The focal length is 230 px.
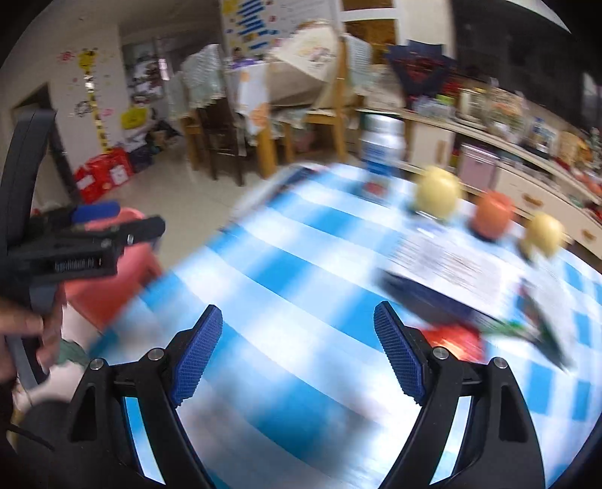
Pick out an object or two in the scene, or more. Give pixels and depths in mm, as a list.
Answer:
- checked table [301,263]: 263 mm
- red wrapper [455,341]: 148 mm

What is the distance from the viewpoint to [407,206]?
13.18 inches

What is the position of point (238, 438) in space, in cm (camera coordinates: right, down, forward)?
(-4.5, 14.7, 12.6)

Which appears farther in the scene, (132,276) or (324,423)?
(132,276)

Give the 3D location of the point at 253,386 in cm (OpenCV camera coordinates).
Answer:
(-3.6, 11.5, 16.1)

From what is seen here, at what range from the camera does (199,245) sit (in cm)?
105.2

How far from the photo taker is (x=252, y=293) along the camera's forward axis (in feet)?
0.777

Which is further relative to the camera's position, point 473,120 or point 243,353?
point 473,120

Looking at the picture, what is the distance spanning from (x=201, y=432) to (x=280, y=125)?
157.2cm

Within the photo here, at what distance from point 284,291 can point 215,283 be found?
82 millimetres

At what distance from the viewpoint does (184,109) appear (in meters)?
1.334

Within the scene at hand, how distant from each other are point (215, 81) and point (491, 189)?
1.602m

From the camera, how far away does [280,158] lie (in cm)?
162.0

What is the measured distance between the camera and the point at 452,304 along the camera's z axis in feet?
0.520

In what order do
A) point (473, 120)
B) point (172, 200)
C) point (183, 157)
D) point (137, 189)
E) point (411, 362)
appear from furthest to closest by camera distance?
point (183, 157) > point (137, 189) > point (172, 200) > point (473, 120) > point (411, 362)

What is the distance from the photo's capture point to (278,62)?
954mm

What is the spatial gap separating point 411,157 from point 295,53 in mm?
888

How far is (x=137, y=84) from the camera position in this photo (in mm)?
2391
